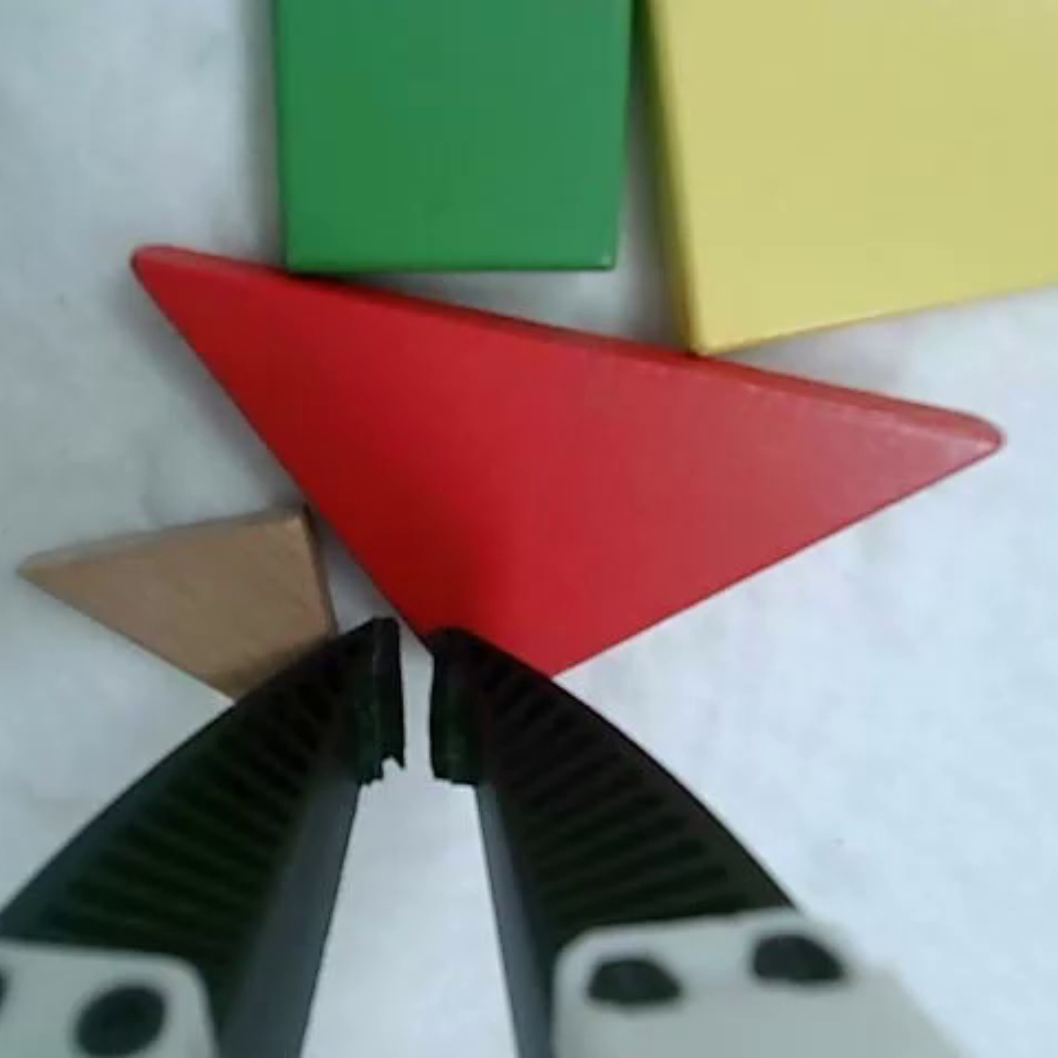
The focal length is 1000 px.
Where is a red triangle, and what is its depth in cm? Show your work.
Location: (554, 463)
Edges: (506, 646), (571, 331)
Apparent size = sqrt((571 - 506)^2 + (646 - 331)^2) = 322 px
Physical size: about 3.7 cm
Depth = focal length * physical size / apparent size = 1000 * 3.7 / 322 = 11.5 cm
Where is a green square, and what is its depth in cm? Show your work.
Location: (455, 133)
Edges: (276, 137), (627, 137)
Apparent size = 627 - 276 = 351 px
Physical size: about 3.3 cm
Depth = focal length * physical size / apparent size = 1000 * 3.3 / 351 = 9.4 cm
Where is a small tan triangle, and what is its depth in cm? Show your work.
Location: (203, 591)
Edges: (164, 529), (190, 674)
Apparent size = sqrt((190 - 164)^2 + (674 - 529)^2) = 147 px
Physical size: about 1.9 cm
Depth = focal length * physical size / apparent size = 1000 * 1.9 / 147 = 12.9 cm
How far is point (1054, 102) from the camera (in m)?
0.093
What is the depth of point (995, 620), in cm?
12.4
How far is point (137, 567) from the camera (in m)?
0.118
